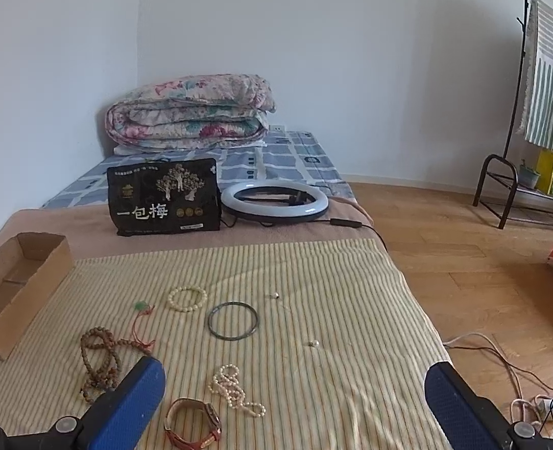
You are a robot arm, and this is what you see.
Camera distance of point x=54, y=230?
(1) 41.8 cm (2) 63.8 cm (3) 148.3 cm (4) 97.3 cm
(2)
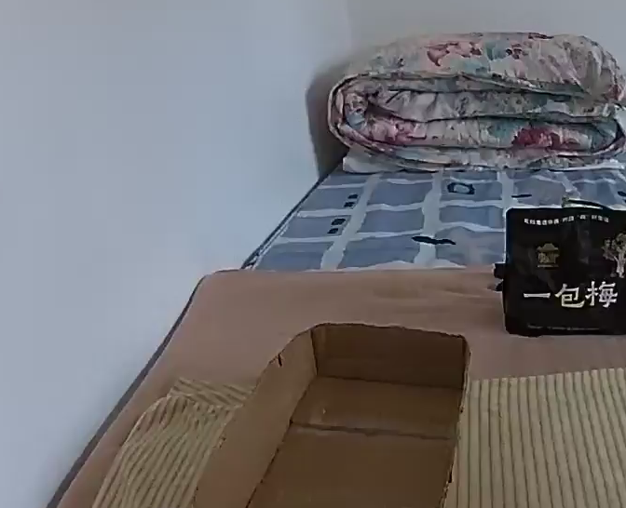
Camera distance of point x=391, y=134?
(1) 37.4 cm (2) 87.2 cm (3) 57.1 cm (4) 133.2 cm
(4)
